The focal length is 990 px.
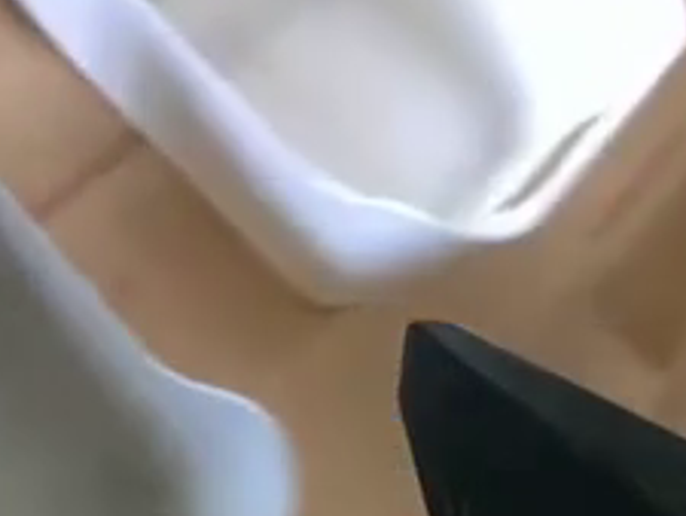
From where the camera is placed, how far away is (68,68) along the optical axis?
321 mm

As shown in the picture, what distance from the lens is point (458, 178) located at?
0.373m

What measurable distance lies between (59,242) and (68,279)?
6.3cm

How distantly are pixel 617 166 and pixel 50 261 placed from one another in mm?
253

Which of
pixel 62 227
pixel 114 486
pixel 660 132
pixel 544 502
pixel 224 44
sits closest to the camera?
pixel 544 502

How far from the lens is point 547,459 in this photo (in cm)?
8.7

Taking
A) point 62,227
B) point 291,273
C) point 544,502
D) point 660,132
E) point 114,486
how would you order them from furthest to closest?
point 660,132
point 291,273
point 62,227
point 114,486
point 544,502

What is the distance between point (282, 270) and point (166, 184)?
0.154 feet

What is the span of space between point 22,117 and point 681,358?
0.249 meters

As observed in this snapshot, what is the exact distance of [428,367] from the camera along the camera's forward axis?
0.349 feet

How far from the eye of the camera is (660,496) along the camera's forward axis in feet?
0.251

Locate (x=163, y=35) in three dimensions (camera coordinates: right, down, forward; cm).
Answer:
(-5.2, -6.4, 27.9)

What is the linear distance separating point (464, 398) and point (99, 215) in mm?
227

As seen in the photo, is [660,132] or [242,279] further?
[660,132]

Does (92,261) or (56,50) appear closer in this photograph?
(92,261)

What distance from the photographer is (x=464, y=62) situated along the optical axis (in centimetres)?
39.1

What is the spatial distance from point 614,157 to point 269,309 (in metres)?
0.168

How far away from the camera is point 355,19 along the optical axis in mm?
380

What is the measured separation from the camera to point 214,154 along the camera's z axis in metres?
0.302

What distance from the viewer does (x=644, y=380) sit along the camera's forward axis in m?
0.381

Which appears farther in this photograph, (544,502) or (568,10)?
(568,10)

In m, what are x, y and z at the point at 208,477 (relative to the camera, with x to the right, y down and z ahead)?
(-0.033, 0.053, 0.241)

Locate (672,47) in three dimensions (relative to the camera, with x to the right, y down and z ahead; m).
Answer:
(0.097, -0.065, 0.327)
